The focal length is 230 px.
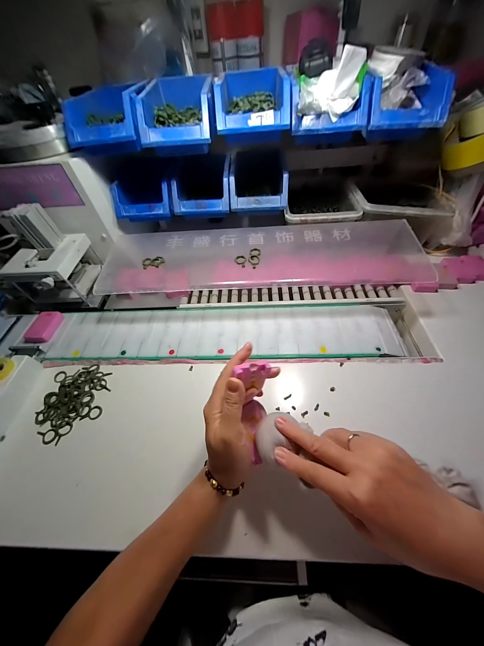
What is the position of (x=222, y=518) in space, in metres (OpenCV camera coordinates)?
(-0.024, 0.244, 0.287)

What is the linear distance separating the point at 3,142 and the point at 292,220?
54.1 centimetres

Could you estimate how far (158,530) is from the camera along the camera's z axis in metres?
0.23

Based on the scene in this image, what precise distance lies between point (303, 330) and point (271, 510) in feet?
0.93

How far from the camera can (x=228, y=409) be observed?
23.6 centimetres

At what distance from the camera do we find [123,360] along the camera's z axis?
1.449 ft

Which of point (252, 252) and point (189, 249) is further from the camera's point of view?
point (189, 249)

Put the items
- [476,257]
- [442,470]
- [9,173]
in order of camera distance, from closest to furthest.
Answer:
[442,470] → [9,173] → [476,257]

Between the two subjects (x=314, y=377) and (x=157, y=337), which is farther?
(x=157, y=337)

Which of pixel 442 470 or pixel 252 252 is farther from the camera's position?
pixel 252 252

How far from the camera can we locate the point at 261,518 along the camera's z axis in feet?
0.95

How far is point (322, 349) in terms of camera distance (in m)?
0.42

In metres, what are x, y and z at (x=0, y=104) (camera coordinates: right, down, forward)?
(-0.452, -0.409, 0.436)

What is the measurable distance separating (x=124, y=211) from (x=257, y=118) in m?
0.32

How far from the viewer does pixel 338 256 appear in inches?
18.53

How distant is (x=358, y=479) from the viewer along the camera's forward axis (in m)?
0.19

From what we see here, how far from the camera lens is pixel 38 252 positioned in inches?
19.53

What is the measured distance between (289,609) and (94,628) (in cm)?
20.8

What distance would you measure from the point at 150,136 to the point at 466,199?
0.65 m

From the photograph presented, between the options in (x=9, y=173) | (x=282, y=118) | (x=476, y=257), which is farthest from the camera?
(x=476, y=257)

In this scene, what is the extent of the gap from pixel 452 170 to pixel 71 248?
817mm

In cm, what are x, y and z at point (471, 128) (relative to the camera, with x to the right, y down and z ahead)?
(42.6, -36.0, 42.4)

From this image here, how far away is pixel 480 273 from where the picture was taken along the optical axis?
506 millimetres
